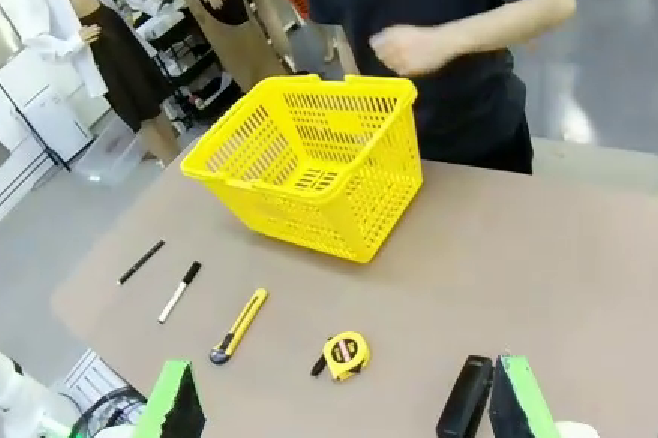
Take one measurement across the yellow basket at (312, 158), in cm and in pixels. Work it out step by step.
Physical span ≈ 37.0 cm
Opposite edges: (220, 121), (420, 183)
Span in pixels = √((420 - 220)² + (183 - 121)²) = 209 px
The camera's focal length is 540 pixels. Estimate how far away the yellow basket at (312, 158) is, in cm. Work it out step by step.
Distance = focal length × physical span / span in pixels = 540 × 37.0 / 209 = 95.6 cm
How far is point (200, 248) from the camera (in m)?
1.030
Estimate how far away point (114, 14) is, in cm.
233.0
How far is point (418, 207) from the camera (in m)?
0.871
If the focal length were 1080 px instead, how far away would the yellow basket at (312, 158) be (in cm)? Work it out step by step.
Distance = focal length × physical span / span in pixels = 1080 × 37.0 / 209 = 191.2 cm
